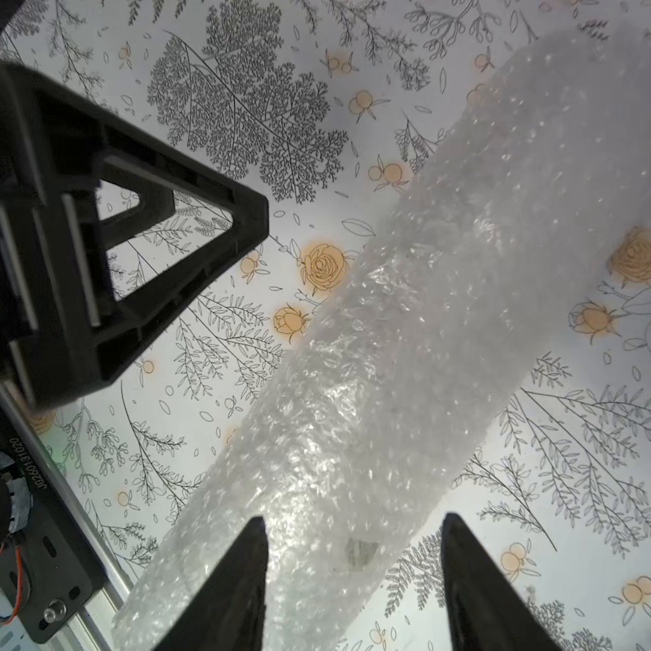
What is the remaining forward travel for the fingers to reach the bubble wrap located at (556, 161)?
0.086 meters.
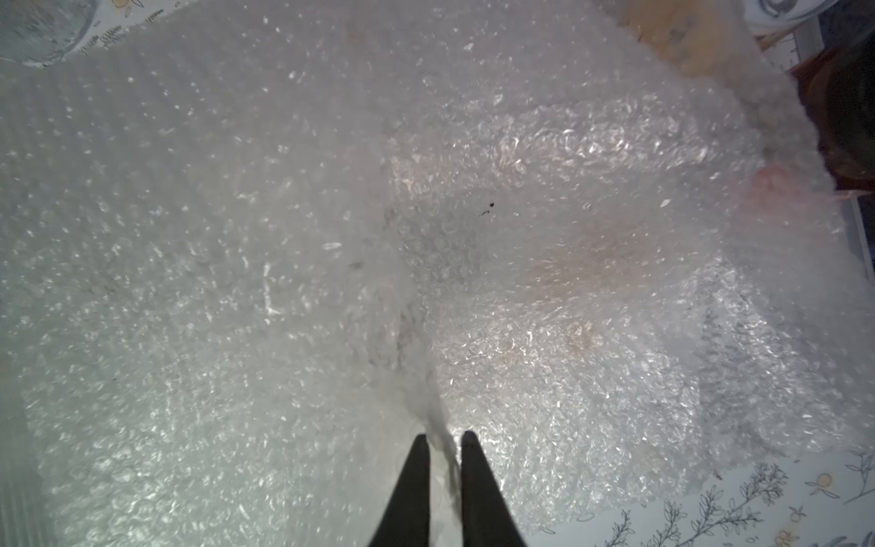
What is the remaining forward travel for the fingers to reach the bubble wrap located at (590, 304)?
0.102 meters.
